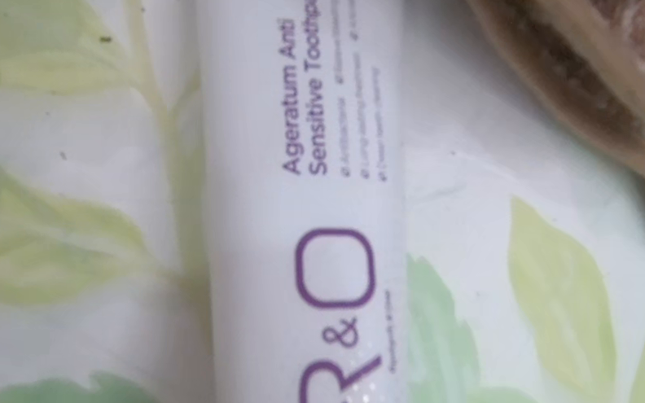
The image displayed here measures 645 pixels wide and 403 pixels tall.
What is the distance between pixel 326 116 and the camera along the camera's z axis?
0.094m

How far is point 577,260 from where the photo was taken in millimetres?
119

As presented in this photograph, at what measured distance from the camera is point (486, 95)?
0.118 metres

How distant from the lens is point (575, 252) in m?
0.119

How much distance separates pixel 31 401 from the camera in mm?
93

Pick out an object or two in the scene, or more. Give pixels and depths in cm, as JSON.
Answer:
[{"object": "toothpaste tube", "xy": [297, 238], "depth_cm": 8.9}]

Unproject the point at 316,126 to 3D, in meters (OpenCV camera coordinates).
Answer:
(-0.001, -0.012, 0.093)

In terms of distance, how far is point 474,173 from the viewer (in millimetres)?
116

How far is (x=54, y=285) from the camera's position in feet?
0.315

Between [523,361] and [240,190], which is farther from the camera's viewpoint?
[523,361]

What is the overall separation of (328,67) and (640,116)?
0.206 feet

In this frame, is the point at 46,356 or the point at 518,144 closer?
the point at 46,356

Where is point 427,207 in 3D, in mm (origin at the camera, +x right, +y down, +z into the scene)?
(22, 1, 112)

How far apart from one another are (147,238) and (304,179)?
1.25 inches

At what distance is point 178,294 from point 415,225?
4.8cm

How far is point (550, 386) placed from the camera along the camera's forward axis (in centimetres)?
11.4
